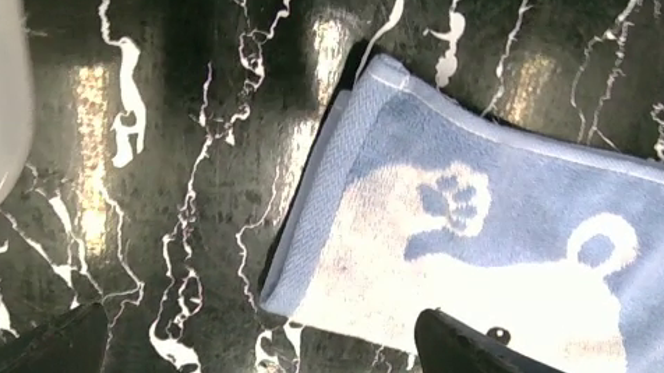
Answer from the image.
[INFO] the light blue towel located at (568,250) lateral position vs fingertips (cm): right 14.6
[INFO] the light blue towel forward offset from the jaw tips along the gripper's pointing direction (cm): 8.7
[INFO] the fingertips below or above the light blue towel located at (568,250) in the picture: below
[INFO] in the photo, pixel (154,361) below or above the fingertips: below
